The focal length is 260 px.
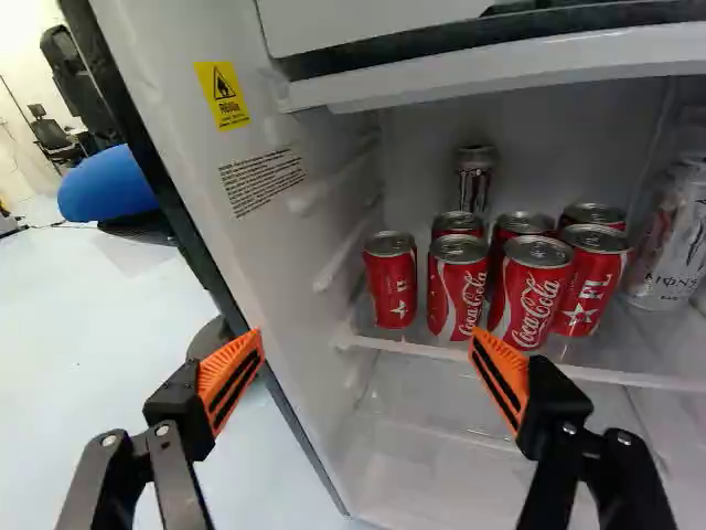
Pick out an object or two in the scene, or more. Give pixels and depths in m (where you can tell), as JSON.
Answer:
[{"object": "shelf", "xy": [409, 346]}, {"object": "slim dark can", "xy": [475, 178], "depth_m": 0.355}, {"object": "tall white can", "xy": [671, 250]}]

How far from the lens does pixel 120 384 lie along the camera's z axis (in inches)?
29.85

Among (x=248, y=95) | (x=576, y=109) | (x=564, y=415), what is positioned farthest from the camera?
(x=576, y=109)

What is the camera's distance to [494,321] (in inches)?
10.42

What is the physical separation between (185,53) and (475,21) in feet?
0.488

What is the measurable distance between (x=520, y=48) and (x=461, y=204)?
0.250 m

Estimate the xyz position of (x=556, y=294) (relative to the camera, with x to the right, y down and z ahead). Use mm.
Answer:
(162, 15, 220)

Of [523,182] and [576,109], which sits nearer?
[576,109]

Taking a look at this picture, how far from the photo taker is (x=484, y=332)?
0.163m

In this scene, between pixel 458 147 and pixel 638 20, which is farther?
pixel 458 147

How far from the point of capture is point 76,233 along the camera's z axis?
2.107 meters

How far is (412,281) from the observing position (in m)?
0.275

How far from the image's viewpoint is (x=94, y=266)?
1503 mm

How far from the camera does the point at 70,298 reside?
1223 millimetres

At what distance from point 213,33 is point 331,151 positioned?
146 mm

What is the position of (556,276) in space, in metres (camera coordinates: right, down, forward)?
(0.154, 0.000, 0.210)

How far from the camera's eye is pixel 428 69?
0.154m

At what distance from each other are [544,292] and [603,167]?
0.906 ft
